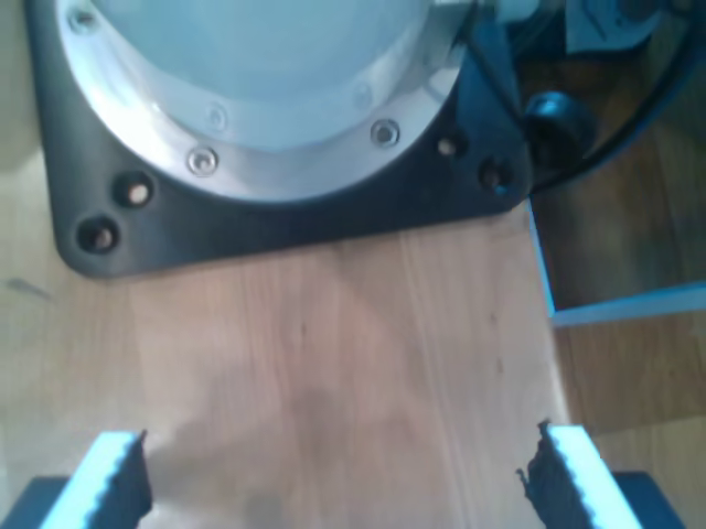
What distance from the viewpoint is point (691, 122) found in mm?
1088

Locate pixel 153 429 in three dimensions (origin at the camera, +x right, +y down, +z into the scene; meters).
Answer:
(-0.060, 0.048, 0.203)

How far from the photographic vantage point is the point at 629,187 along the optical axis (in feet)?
3.496

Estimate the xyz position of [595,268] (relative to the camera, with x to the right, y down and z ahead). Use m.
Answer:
(0.372, -0.002, 1.045)

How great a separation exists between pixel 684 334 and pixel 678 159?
0.284m

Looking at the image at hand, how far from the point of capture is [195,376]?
20.6 centimetres

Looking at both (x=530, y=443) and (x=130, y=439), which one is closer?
(x=130, y=439)

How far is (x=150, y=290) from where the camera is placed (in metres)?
0.207

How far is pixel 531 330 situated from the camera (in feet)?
0.713

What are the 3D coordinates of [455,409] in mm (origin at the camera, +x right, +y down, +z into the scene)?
(32, 44, 212)

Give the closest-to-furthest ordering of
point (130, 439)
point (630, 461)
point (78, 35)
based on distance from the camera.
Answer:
point (130, 439) < point (78, 35) < point (630, 461)

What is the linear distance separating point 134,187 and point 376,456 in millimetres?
112

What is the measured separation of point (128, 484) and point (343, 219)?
10.4cm

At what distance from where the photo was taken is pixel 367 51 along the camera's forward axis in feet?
0.422

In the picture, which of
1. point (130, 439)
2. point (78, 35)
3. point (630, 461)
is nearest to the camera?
point (130, 439)

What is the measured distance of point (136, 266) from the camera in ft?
0.667

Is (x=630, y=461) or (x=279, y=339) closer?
(x=279, y=339)

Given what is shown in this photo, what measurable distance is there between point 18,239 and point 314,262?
0.090 m

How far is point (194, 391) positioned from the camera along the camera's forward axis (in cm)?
20.5

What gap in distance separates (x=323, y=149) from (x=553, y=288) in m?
0.921

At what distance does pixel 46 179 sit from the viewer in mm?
203

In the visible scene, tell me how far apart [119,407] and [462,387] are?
10.5 centimetres
